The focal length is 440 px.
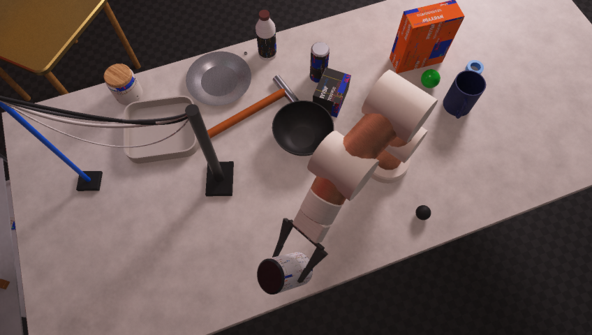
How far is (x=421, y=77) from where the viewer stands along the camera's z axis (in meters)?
1.330

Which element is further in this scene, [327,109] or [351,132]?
[327,109]

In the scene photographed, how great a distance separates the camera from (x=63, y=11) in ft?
5.731

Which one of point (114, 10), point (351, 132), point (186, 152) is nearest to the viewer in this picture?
point (351, 132)

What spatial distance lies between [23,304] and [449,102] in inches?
68.48

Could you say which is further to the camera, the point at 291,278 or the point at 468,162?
the point at 468,162

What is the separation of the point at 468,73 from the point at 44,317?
1.289 meters

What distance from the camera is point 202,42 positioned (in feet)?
7.422

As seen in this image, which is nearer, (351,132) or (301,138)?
(351,132)

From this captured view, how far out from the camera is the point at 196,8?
235.3 cm

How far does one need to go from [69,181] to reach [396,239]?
91.0 centimetres

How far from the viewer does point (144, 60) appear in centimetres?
221.5

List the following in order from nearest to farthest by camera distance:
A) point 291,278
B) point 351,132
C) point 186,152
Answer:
point 351,132, point 291,278, point 186,152

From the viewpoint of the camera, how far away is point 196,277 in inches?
43.97

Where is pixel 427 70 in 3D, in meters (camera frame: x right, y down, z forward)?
(0.395, -0.293, 1.322)

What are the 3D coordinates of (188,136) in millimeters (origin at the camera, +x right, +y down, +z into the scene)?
(-313, -90, 1277)

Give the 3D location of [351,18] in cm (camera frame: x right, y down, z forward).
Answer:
(18.4, -49.5, 146.2)

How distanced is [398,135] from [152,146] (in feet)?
2.449

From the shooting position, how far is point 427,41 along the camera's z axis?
4.137 ft

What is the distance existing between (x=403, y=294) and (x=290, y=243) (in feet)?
2.643

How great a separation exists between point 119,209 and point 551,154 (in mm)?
1221

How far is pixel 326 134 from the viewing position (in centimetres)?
125.4

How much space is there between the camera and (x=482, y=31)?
1440mm
